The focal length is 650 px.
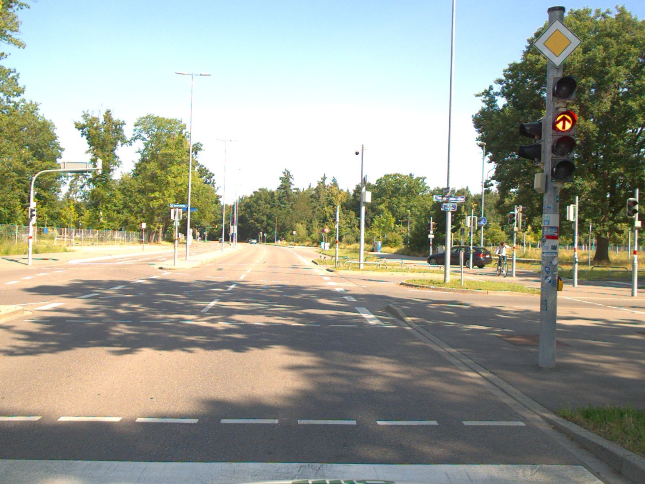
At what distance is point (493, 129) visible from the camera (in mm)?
52627

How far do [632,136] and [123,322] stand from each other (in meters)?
54.8

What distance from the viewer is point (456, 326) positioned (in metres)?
11.9

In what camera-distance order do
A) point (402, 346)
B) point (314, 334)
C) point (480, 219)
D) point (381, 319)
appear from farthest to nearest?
point (480, 219) > point (381, 319) > point (314, 334) > point (402, 346)

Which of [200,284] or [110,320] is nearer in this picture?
[110,320]

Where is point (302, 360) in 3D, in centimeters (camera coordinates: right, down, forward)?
(-26, 144, 831)

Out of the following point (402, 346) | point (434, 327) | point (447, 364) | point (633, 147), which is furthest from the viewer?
point (633, 147)

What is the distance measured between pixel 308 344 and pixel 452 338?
7.80ft

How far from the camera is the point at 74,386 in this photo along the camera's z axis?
21.6 ft

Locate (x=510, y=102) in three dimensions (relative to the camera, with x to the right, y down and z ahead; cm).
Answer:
(1650, -1167, 5728)

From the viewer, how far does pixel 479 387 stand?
6989 mm

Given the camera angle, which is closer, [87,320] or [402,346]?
[402,346]

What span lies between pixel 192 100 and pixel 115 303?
31.2 m

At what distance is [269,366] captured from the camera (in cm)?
781

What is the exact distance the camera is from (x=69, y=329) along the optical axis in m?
10.7

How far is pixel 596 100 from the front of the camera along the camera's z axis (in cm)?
4729

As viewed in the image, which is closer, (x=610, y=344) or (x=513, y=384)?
(x=513, y=384)

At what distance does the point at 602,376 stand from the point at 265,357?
4024mm

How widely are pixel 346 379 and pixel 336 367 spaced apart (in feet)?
2.09

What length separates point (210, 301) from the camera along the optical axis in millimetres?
15946

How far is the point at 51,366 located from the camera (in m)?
7.65

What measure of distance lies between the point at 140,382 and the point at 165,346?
7.43 feet

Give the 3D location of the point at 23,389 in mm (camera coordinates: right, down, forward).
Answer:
(-3022, 1421, 6519)
